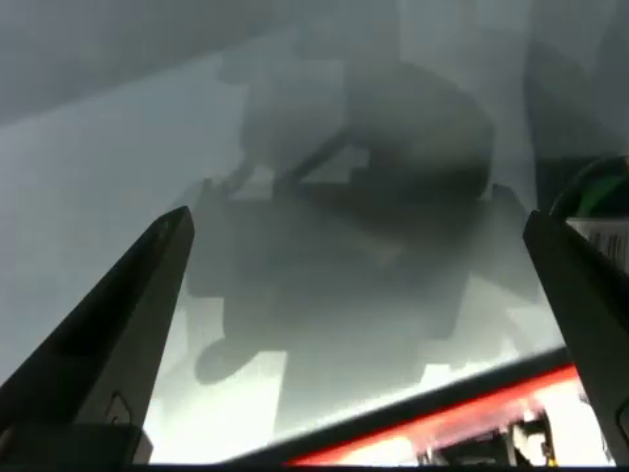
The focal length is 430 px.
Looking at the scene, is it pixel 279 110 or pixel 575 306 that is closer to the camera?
pixel 575 306

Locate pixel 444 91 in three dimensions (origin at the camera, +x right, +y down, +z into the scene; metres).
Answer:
(0.045, -0.050, 0.147)

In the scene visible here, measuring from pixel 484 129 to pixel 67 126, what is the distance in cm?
14.6

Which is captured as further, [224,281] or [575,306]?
[224,281]

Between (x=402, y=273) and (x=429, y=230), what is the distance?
1.7cm

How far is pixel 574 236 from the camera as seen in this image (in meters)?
0.11

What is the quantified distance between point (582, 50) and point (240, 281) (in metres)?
0.14

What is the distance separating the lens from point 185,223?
0.12 meters

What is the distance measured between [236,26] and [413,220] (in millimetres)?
92

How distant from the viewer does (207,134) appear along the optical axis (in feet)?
0.50

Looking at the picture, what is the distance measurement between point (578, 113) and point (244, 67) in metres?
0.12

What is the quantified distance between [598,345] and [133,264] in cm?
10.7

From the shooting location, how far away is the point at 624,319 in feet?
0.28

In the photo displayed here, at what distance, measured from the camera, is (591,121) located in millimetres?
143

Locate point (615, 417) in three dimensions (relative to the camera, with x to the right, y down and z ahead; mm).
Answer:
(62, 38, 85)

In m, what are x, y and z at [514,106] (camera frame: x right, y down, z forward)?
(0.069, -0.044, 0.145)

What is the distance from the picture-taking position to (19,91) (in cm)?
15.5

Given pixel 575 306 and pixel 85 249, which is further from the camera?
pixel 85 249

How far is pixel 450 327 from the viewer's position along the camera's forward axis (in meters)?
0.14

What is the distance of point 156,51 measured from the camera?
15.3cm

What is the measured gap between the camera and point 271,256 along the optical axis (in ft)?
0.49
